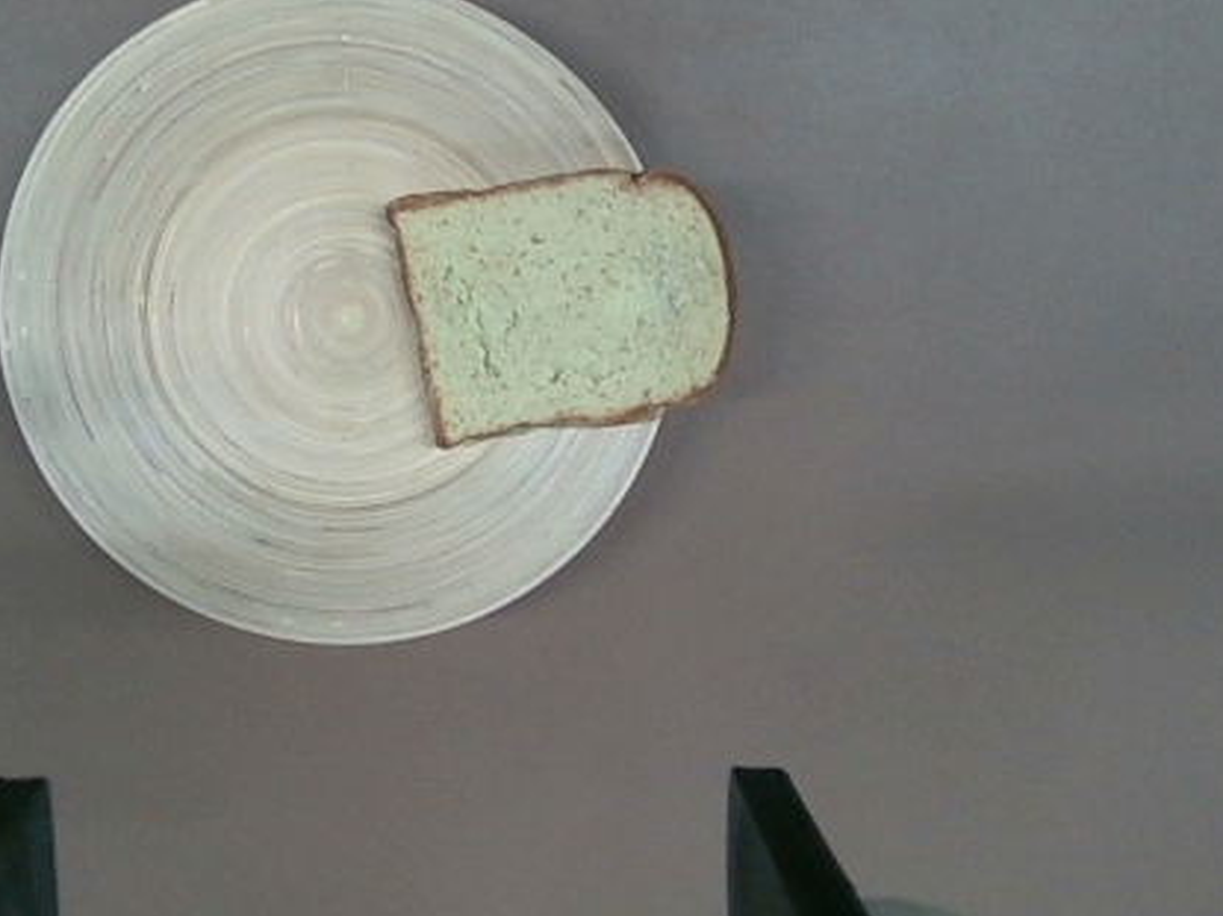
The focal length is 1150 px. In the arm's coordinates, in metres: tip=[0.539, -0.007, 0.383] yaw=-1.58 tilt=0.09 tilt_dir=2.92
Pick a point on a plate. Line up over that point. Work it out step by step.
Plate: at (195, 322)
Where the gripper would land: (461, 360)
Gap right in the image ≈ -0.125 m
Gap up in the image ≈ 0.017 m
Image right, in the arm's axes = (cos(yaw), sin(yaw)) = (cos(-1.58), sin(-1.58)) = (-0.009, -1.000)
Image up, in the arm's axes = (-sin(yaw), cos(yaw)) = (1.000, -0.009)
Move = gap right × image right + gap up × image up = -0.125 × (-0.009, -1.000) + 0.017 × (1.000, -0.009) = (0.018, 0.125) m
New position = tip + move = (0.539, -0.007) + (0.018, 0.125) = (0.557, 0.118) m
Length of the move = √(0.018² + 0.125²) = 0.126 m
Lined up already (within 0.02 m)? 0.126 ≥ 0.02, so no
